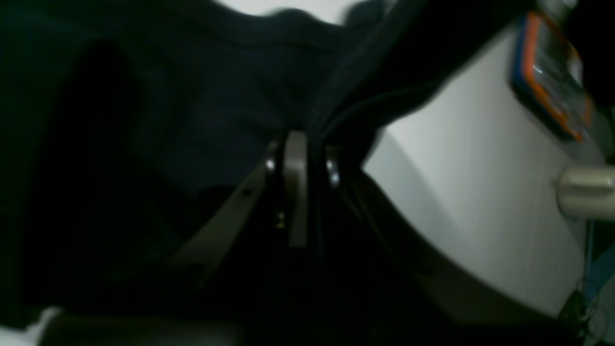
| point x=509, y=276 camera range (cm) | 37.3 |
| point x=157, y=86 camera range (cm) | 16.2 |
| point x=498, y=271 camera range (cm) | 36.1 |
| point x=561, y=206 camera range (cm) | 42.7 |
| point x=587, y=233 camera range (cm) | 48.3 |
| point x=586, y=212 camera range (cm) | 41.0 |
